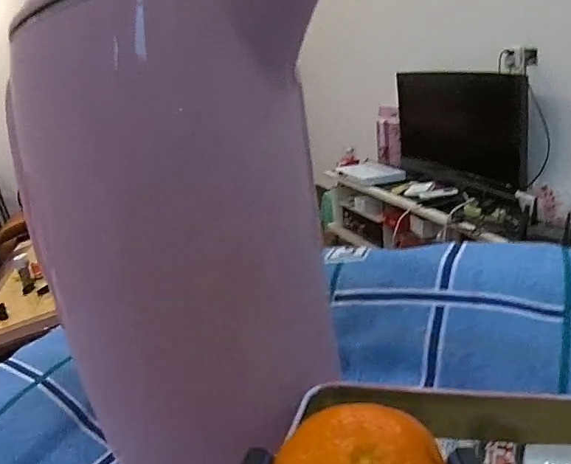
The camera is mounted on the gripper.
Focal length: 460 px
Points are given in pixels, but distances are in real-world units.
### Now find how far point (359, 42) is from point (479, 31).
Straight line: 1.03 m.

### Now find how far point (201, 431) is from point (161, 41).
Straight line: 0.15 m.

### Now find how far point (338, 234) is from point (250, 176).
Straight line: 2.39 m.

